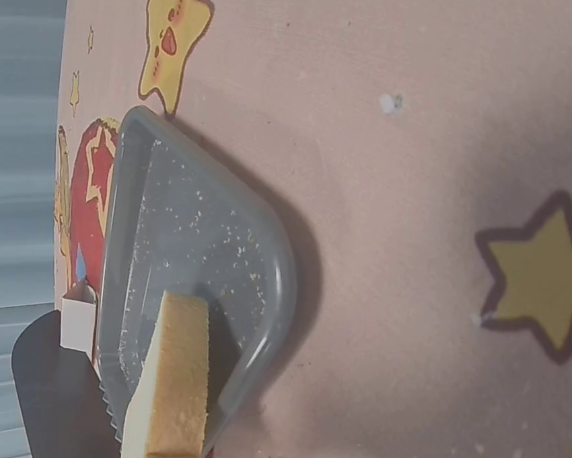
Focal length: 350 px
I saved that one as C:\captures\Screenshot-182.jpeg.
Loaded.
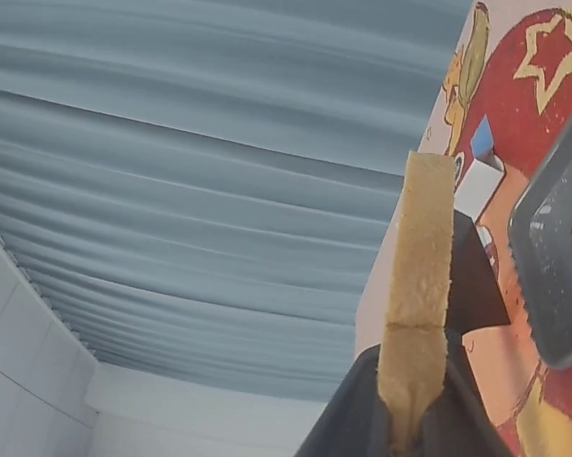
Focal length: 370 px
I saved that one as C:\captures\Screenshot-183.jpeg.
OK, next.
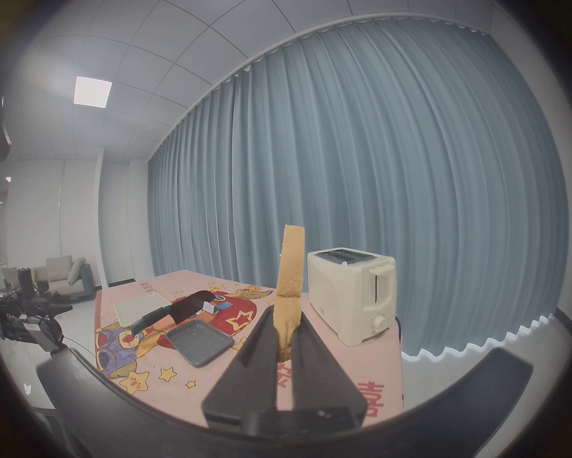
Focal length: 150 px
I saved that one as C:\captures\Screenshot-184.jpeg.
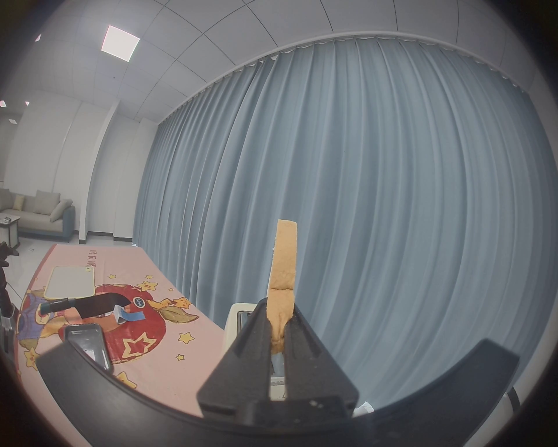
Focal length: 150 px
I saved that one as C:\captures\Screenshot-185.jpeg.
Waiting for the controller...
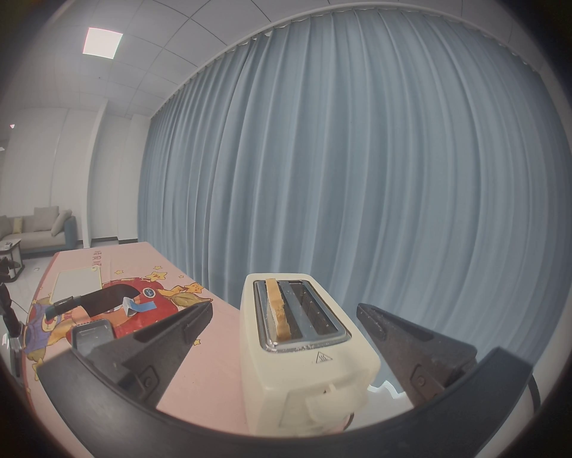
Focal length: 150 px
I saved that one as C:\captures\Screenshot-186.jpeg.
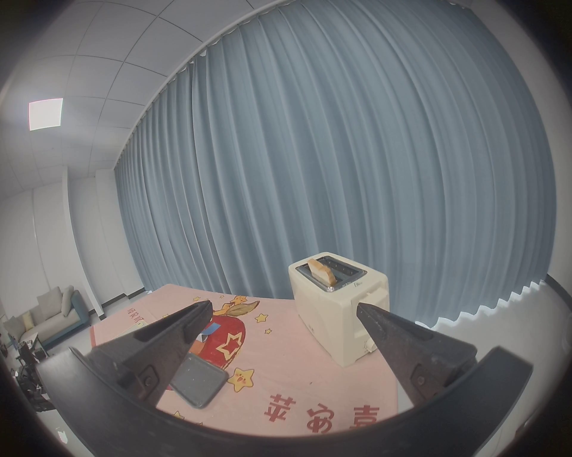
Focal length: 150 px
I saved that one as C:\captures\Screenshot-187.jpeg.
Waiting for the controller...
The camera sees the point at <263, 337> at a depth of 14 inches.
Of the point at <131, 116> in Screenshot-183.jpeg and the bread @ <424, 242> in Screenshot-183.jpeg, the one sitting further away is the point at <131, 116> in Screenshot-183.jpeg.
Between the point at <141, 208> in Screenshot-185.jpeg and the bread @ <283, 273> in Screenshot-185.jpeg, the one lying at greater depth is the point at <141, 208> in Screenshot-185.jpeg.
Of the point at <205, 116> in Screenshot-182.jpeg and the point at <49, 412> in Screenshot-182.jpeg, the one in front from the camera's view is the point at <205, 116> in Screenshot-182.jpeg.
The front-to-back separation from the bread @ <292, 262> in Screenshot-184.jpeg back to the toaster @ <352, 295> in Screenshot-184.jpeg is 6 inches.
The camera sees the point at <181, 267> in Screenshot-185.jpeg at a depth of 53 inches.
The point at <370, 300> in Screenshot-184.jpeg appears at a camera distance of 10 inches.
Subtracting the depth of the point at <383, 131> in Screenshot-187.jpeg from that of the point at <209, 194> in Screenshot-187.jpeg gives 18 inches.
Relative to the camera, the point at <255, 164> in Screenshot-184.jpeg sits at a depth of 47 inches.
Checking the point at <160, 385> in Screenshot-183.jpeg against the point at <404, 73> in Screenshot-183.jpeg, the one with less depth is the point at <404, 73> in Screenshot-183.jpeg.
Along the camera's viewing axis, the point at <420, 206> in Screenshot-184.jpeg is 28 inches out.
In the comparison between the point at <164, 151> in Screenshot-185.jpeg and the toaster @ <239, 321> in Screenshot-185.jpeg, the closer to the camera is the toaster @ <239, 321> in Screenshot-185.jpeg.
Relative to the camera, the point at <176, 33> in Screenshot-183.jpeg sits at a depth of 39 inches.
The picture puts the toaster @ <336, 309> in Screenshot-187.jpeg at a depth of 8 inches.
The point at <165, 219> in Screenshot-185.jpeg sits 65 inches from the camera.
